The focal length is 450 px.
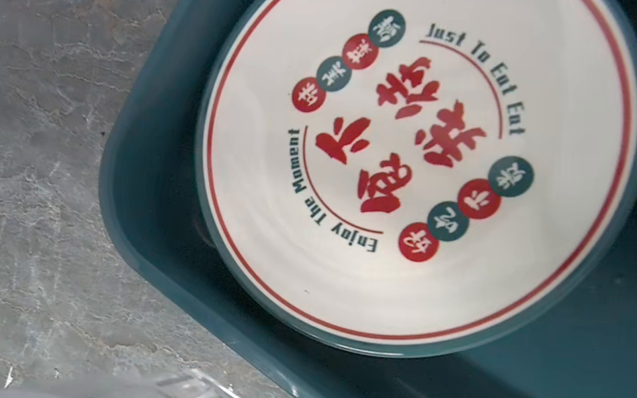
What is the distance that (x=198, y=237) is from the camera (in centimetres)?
27.2

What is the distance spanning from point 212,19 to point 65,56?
143 millimetres

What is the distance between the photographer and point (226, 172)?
0.247m

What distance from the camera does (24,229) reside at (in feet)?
0.952

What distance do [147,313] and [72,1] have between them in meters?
0.223

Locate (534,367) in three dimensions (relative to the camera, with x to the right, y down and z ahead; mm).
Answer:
(106, 82, 250)

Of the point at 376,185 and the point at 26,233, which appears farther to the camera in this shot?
the point at 26,233

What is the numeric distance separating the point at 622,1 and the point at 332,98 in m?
0.142

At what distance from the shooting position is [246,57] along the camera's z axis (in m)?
0.259

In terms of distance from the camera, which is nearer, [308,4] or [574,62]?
[574,62]

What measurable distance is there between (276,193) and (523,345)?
0.147m

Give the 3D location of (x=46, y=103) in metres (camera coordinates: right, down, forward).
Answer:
(-0.199, -0.067, 0.310)

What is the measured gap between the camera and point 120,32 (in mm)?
315

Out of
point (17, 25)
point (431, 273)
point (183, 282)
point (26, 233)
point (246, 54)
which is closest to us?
point (183, 282)

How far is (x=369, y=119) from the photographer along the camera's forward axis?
0.257 meters

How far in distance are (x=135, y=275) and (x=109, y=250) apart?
26mm

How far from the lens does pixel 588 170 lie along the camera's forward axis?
0.229 metres

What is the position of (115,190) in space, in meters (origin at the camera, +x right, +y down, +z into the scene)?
(-0.102, -0.004, 0.214)

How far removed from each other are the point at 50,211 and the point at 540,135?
0.293 metres

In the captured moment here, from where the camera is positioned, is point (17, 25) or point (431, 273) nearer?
point (431, 273)

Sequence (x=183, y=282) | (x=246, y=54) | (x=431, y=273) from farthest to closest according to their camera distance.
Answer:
(x=246, y=54) → (x=431, y=273) → (x=183, y=282)

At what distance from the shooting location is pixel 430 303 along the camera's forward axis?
0.224 metres

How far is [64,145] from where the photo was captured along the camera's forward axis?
0.988 ft
